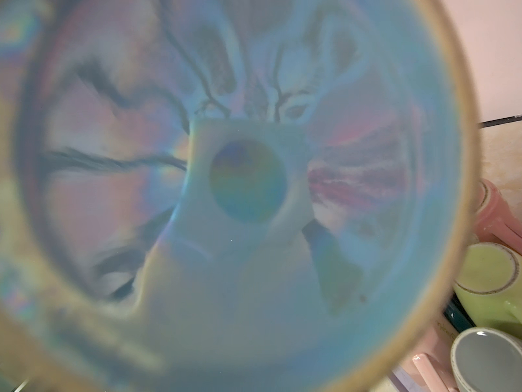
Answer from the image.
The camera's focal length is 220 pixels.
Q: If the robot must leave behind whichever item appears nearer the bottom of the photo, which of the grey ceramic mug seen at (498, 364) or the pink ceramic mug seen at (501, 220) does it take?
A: the pink ceramic mug
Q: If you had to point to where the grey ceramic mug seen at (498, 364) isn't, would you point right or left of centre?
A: left
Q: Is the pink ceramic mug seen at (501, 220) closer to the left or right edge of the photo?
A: right
